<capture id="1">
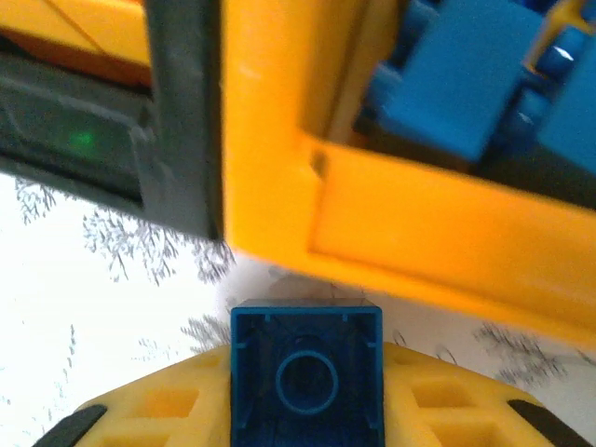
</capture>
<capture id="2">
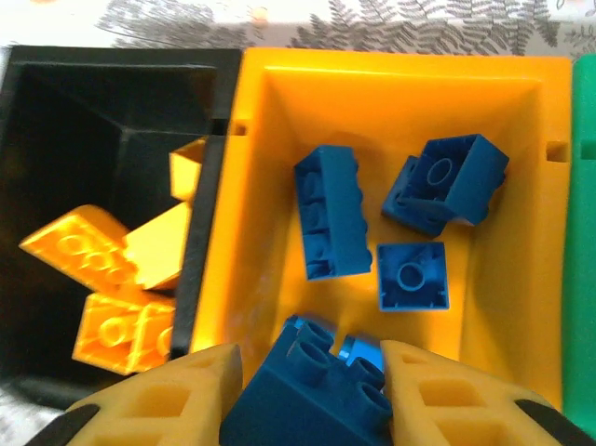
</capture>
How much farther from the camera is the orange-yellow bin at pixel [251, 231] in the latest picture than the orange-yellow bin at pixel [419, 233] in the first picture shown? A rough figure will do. 4 in
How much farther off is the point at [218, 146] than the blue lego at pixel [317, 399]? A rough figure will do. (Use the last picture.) 3 in
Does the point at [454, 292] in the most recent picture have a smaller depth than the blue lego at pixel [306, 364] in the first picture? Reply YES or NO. NO
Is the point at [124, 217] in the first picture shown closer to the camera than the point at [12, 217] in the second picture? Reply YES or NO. YES
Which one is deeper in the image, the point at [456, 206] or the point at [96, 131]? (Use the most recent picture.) the point at [96, 131]
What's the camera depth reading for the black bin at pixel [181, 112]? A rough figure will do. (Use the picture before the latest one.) 2 in
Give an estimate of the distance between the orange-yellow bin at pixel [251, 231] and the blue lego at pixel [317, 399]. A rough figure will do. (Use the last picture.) 3 in
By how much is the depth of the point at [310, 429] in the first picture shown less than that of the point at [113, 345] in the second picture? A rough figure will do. 4 in
